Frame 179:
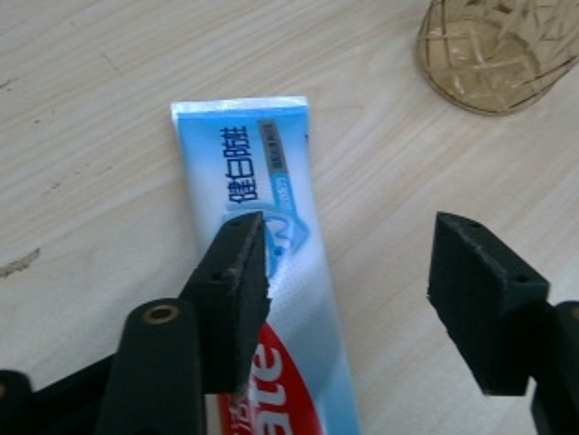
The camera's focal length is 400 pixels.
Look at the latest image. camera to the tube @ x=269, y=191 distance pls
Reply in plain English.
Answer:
The tube @ x=269, y=191 lies at roughly 14.7 cm from the camera.
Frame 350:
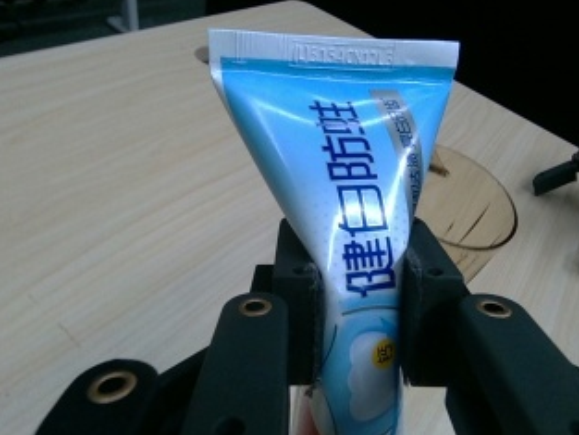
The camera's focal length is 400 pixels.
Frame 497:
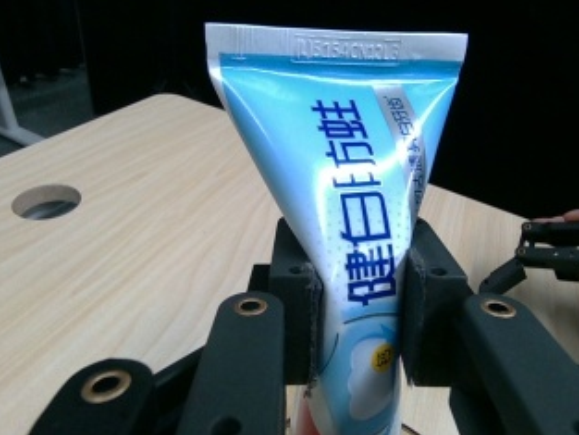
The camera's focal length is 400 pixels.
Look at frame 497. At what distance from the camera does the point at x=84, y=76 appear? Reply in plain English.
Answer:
The camera depth at the point at x=84, y=76 is 225.5 cm.
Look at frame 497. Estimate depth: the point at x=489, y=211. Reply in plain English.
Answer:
Relative to the camera, the point at x=489, y=211 sits at a depth of 42.1 cm.
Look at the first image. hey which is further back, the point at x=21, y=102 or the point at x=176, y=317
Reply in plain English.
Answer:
As for the point at x=21, y=102 and the point at x=176, y=317, the farther away is the point at x=21, y=102.
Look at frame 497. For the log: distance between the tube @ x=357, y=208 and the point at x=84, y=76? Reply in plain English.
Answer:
The tube @ x=357, y=208 and the point at x=84, y=76 are 256.6 cm apart.
